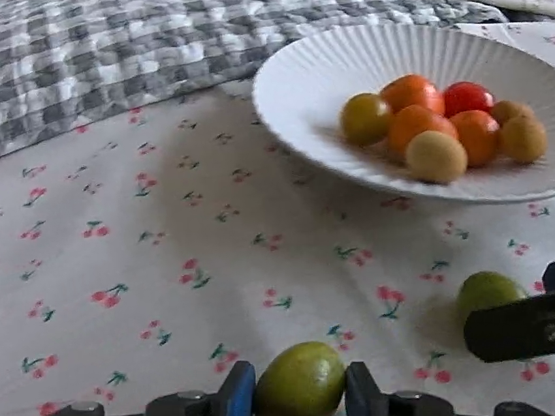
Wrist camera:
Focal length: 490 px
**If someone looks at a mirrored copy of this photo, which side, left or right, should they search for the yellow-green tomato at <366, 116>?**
Left

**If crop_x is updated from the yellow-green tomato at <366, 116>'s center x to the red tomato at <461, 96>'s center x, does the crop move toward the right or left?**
Right

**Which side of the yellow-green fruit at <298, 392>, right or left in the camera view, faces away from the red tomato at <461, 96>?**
Left

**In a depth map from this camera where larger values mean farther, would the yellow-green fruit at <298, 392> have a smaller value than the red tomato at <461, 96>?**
Yes

